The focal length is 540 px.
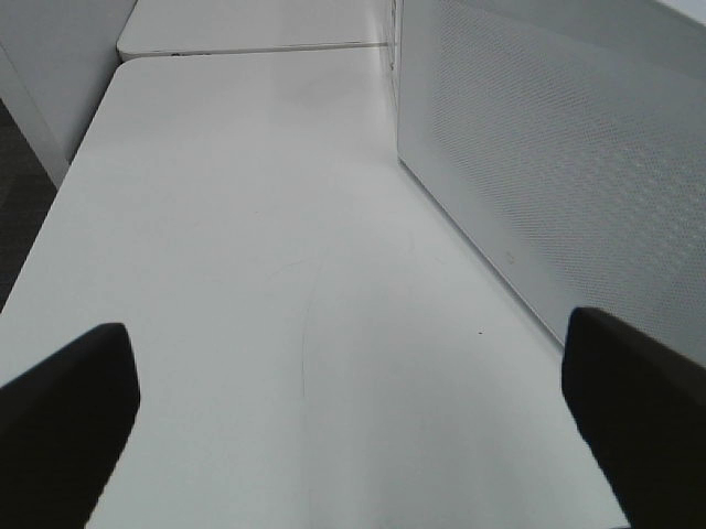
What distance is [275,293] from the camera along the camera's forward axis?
0.46 metres

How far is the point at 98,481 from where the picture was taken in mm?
104

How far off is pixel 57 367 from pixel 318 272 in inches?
14.84

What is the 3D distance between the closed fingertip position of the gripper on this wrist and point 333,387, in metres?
0.29

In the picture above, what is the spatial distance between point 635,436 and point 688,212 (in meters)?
0.20

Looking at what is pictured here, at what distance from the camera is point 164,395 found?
403 mm

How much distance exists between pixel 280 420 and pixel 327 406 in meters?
0.03

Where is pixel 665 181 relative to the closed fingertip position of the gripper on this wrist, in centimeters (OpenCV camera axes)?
(15.4, -6.1, 14.8)

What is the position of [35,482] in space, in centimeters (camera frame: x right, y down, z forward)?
(-4.8, 3.7, 8.4)

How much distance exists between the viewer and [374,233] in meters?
0.50

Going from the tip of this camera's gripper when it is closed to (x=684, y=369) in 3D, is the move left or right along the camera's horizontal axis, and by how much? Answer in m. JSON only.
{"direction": "right", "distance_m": 0.056}

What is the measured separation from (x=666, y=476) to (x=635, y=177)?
0.23m

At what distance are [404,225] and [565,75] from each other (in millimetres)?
224

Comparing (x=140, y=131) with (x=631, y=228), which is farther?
(x=140, y=131)

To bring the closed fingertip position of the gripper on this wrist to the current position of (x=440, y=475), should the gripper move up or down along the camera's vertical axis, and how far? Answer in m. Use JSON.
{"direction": "down", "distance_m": 0.122}

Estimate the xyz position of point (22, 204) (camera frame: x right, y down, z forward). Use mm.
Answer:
(-966, -106, 1618)

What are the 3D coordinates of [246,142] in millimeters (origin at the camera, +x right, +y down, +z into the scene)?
(-113, -106, 589)

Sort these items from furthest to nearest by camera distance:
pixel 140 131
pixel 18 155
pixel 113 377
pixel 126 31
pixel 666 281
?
1. pixel 18 155
2. pixel 126 31
3. pixel 140 131
4. pixel 666 281
5. pixel 113 377

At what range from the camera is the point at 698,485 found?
0.270 ft

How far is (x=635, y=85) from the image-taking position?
0.866 feet

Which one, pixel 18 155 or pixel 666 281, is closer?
pixel 666 281

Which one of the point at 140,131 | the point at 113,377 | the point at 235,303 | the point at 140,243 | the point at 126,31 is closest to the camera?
the point at 113,377

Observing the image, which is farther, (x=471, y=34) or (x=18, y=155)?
(x=18, y=155)

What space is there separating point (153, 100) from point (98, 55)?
3.89 inches

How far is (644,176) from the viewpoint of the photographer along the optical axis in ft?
0.92

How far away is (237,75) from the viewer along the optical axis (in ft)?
2.22

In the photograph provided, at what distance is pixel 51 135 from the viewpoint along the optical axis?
1.842 ft
